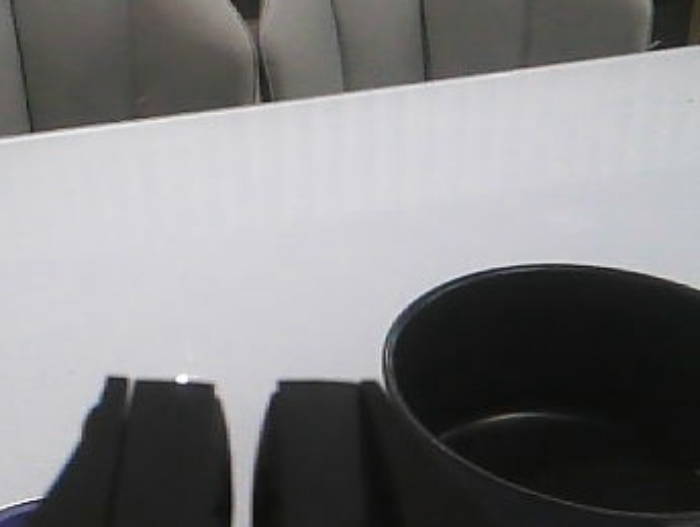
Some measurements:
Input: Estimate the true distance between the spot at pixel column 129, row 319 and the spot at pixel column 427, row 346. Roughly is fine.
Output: ~0.22m
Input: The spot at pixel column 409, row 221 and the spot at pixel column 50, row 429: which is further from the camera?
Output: the spot at pixel column 409, row 221
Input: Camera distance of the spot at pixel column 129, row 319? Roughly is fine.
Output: ~0.61m
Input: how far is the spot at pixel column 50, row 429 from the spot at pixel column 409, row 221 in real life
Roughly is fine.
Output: ~0.31m
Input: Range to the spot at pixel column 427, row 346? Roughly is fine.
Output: ~0.48m
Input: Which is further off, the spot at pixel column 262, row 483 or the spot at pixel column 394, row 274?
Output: the spot at pixel column 394, row 274
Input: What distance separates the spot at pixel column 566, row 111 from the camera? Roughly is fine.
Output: ~0.92m
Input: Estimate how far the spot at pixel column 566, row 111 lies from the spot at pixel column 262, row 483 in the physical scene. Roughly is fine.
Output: ~0.86m
